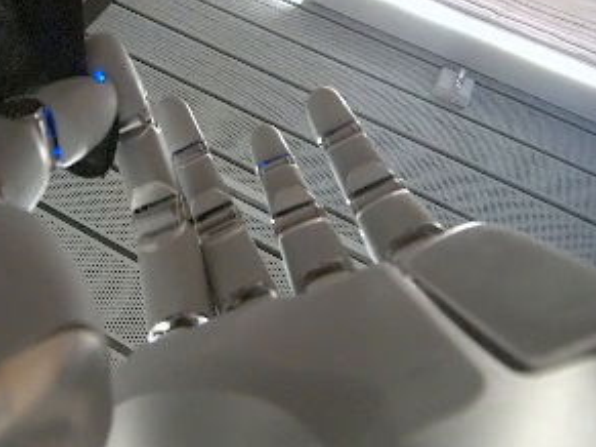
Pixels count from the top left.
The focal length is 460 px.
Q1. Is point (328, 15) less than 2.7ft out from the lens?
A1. No

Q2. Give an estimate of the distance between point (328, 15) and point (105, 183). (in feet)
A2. 3.6ft

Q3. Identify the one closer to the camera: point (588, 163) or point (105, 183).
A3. Point (105, 183)

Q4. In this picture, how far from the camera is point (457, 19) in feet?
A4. 5.8ft

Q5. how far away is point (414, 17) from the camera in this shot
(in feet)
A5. 5.9ft

